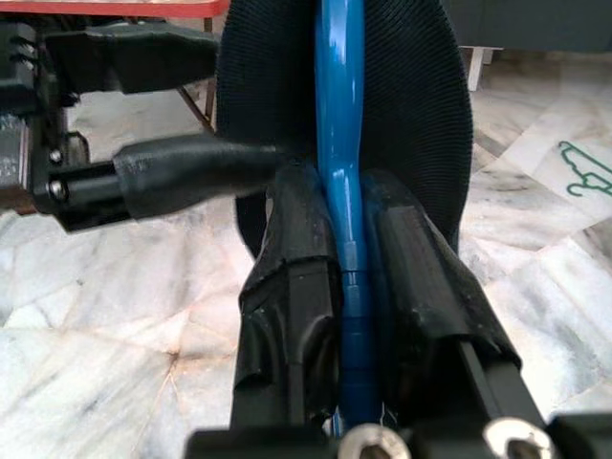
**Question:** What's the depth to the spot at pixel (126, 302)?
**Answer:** 42.9 in

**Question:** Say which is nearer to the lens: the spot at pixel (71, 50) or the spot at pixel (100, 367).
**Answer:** the spot at pixel (71, 50)

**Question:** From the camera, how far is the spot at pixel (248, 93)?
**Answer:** 4.3 in

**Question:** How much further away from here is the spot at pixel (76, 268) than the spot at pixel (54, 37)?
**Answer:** 41.5 in

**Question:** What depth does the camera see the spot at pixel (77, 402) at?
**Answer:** 35.6 in

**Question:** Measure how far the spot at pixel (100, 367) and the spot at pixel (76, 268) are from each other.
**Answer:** 15.6 in

